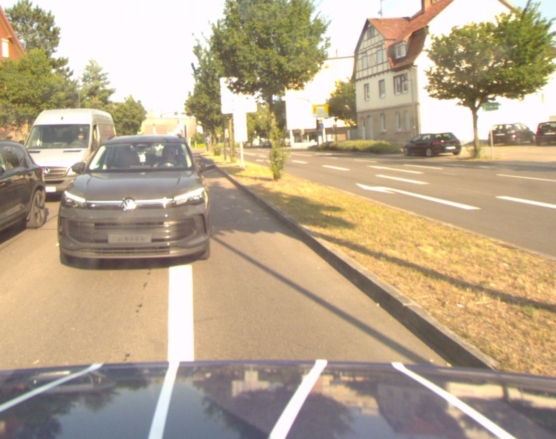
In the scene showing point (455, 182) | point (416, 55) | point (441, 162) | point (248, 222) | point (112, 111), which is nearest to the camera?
point (248, 222)

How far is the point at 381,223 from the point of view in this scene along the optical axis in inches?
319

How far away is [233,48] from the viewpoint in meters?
11.1

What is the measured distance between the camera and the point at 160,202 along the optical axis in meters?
4.73

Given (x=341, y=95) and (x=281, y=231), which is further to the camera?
(x=341, y=95)

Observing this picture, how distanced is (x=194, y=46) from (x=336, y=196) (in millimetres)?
15415

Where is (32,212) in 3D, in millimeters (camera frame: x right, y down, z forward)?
(-4293, -42, 6974)

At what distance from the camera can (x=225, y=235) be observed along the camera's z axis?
763 cm

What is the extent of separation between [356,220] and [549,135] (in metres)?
27.7

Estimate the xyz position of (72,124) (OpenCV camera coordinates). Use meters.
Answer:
(-5.77, -2.58, 11.08)

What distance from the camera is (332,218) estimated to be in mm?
8493

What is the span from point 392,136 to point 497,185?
25753 millimetres

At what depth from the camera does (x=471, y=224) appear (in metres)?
8.73

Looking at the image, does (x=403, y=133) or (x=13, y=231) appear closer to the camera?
(x=13, y=231)

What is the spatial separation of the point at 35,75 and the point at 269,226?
20691 millimetres

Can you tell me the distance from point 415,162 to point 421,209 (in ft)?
53.8

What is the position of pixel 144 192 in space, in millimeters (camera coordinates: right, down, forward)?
(-1596, -290, 4976)

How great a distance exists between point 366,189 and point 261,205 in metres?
4.76

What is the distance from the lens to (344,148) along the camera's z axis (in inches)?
1585

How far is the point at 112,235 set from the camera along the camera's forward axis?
446cm

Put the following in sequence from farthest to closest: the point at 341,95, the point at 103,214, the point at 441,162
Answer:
the point at 341,95 → the point at 441,162 → the point at 103,214

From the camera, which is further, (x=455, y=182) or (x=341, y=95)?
(x=341, y=95)

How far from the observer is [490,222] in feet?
29.3
